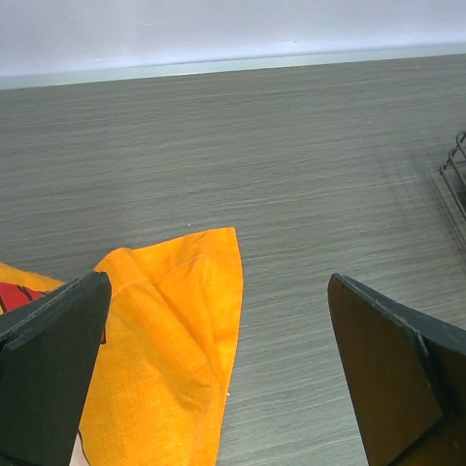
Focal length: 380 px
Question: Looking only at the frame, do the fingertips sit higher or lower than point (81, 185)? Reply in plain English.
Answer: The fingertips are lower in the frame.

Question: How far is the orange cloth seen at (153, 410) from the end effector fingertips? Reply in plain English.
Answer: Distance is 16.6 cm.

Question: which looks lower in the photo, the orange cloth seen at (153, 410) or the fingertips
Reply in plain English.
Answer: The orange cloth seen at (153, 410) is lower in the photo.

